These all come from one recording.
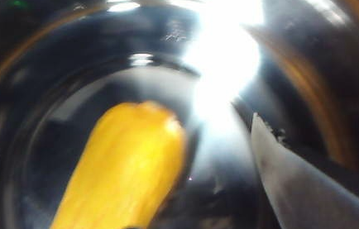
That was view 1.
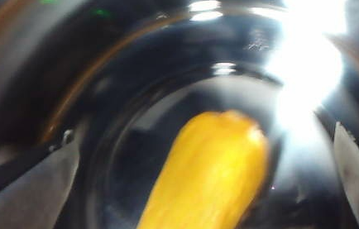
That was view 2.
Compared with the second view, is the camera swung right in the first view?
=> Yes.
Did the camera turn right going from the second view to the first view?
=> Yes.
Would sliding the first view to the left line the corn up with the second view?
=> No.
